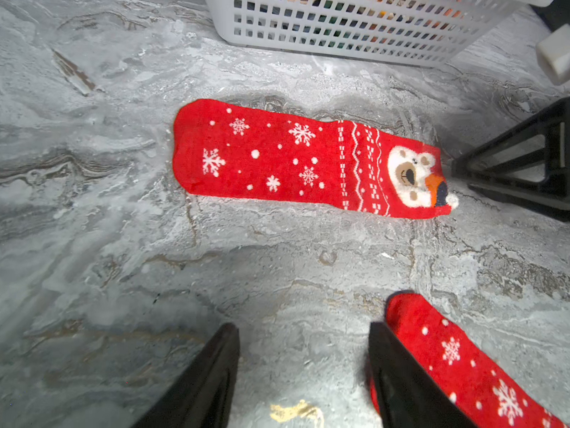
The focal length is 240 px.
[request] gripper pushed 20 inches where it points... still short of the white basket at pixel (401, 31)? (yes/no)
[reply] no
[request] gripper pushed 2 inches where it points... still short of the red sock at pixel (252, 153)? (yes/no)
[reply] yes
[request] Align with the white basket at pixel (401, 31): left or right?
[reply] right
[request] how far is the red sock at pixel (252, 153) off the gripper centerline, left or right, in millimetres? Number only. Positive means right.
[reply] -44
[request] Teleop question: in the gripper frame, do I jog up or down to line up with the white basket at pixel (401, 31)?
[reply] up
